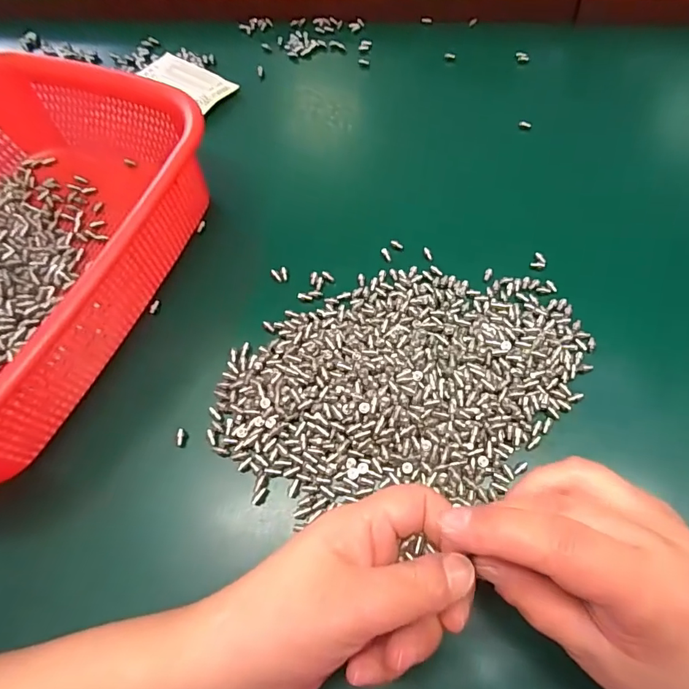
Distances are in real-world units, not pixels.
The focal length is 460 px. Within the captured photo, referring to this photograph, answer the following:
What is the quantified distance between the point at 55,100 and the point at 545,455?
0.57 m

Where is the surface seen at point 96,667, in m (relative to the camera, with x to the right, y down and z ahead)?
(-0.087, 0.117, 0.188)

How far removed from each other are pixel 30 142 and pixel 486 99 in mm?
433

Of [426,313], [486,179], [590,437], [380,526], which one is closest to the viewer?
[380,526]

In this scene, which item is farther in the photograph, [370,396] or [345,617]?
[370,396]

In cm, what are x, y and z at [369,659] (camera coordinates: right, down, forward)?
(1.2, 12.4, 18.6)

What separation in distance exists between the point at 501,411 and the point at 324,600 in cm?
14.5

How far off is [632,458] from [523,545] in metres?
0.38

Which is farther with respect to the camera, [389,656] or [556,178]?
[556,178]

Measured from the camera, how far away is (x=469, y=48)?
0.46m

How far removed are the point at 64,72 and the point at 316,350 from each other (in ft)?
0.93

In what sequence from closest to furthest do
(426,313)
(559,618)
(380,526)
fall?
(559,618), (380,526), (426,313)

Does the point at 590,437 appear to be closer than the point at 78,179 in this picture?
No

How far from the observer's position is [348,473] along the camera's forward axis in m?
0.27

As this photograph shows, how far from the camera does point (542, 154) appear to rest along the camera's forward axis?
0.50m

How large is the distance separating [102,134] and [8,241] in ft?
0.37

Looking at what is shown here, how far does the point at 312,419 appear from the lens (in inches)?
10.93

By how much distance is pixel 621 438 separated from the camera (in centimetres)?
45.4

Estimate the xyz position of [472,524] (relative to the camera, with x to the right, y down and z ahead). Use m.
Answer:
(0.048, 0.065, 0.162)

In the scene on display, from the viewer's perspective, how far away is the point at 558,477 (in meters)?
0.18

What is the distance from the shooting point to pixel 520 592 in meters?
0.18

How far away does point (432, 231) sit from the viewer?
547mm

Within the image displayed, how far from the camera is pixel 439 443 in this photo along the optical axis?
0.852ft
